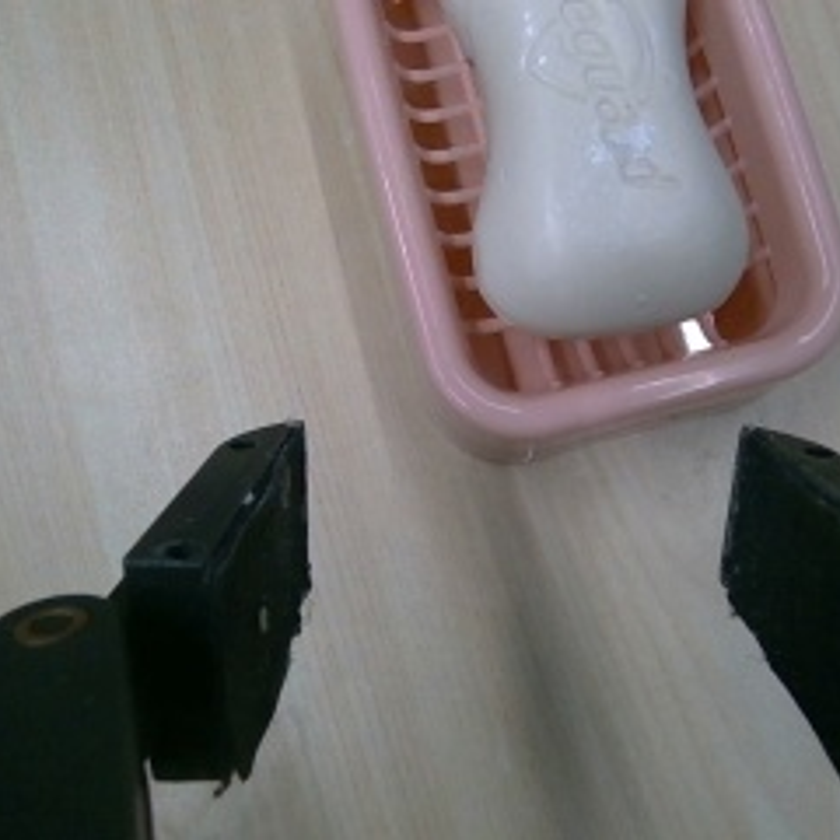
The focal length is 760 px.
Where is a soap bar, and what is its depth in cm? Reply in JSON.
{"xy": [610, 232], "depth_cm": 13.2}
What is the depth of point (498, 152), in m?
0.140
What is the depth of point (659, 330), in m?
0.147
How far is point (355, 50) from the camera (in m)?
0.154
